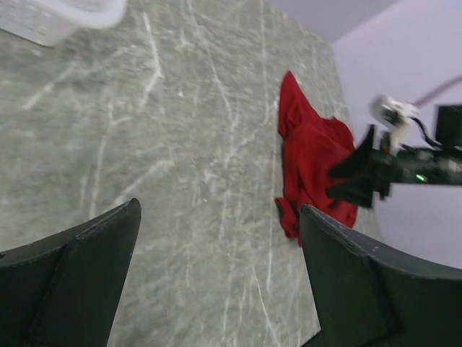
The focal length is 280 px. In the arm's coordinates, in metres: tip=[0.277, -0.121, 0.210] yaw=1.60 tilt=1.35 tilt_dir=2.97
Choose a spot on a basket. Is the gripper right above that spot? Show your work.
Basket: pixel (45, 22)
Going straight down, the gripper lands at: (95, 247)
Gap right in the picture ≈ -0.099 m
Gap up in the picture ≈ 0.192 m
Picture right, in the arm's axes = (cos(yaw), sin(yaw)) = (cos(1.60), sin(1.60)) = (-0.029, 1.000)
Picture up, in the arm's axes = (-sin(yaw), cos(yaw)) = (-1.000, -0.029)
Move = gap right × picture right + gap up × picture up = -0.099 × (-0.029, 1.000) + 0.192 × (-1.000, -0.029) = (-0.189, -0.105) m
New position = tip + move = (0.277, -0.121) + (-0.189, -0.105) = (0.088, -0.226) m
Length of the move = √((-0.189)² + (-0.105)²) = 0.216 m
Lined up (within 0.02 m)? 0.216 ≥ 0.02, so no
